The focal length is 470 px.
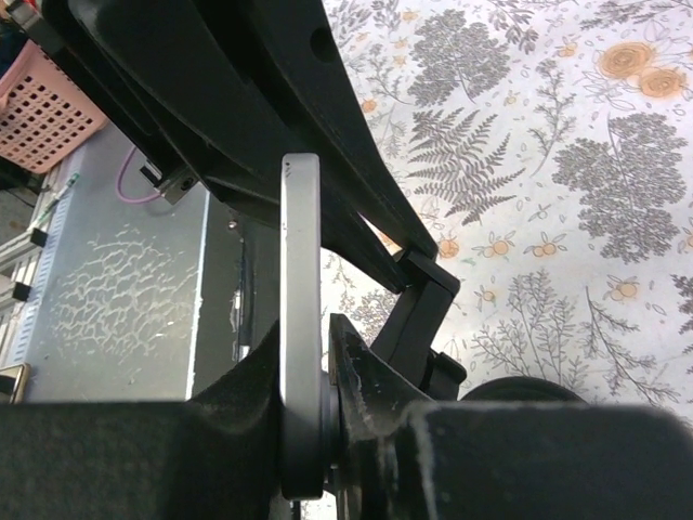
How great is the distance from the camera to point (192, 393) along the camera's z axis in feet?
1.545

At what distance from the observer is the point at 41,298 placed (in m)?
0.705

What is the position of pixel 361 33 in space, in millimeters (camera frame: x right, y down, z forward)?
(18, -296, 616)

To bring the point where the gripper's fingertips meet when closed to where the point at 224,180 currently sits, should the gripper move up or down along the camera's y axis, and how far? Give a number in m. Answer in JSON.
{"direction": "up", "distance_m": 0.047}

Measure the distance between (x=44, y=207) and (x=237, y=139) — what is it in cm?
89.6

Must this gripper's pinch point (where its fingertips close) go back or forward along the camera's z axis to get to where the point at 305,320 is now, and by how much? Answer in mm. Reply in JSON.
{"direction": "back", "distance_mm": 64}

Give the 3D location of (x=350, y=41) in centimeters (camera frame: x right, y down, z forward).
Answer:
(0.4, -28.7, 61.8)

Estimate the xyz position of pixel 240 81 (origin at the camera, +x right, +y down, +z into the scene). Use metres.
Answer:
(-0.027, -0.045, 0.118)

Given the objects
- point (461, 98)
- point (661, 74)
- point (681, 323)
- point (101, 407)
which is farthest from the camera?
point (461, 98)

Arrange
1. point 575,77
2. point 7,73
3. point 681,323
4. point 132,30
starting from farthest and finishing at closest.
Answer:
point 7,73 → point 575,77 → point 681,323 → point 132,30

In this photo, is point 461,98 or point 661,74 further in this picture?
point 461,98

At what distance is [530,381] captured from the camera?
1.072ft

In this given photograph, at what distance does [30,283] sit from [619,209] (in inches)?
32.62

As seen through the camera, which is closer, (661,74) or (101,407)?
(101,407)

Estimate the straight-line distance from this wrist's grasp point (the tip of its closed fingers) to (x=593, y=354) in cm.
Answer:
25.4

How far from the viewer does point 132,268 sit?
0.621 m

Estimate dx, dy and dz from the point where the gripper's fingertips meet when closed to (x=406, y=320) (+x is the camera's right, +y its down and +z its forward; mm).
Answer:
(29, -1, 4)

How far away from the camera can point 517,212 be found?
39.9 cm

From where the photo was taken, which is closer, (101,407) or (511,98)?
(101,407)

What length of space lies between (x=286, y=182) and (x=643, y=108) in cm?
40.1

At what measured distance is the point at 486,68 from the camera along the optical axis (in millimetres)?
485

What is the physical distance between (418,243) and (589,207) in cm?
27.4

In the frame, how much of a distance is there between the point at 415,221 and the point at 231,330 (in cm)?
37.1

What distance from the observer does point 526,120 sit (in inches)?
17.13

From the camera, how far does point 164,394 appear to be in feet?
1.605

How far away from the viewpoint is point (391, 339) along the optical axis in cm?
15.2

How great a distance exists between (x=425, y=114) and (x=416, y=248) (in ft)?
1.232
